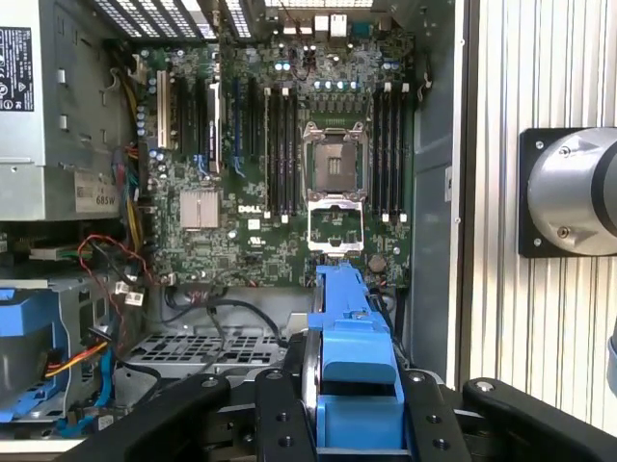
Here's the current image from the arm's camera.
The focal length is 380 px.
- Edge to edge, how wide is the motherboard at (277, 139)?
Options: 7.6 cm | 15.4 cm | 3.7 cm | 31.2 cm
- 31.2 cm
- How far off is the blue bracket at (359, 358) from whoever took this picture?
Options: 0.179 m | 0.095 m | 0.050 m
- 0.095 m
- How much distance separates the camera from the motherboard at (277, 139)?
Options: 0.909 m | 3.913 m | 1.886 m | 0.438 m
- 0.438 m
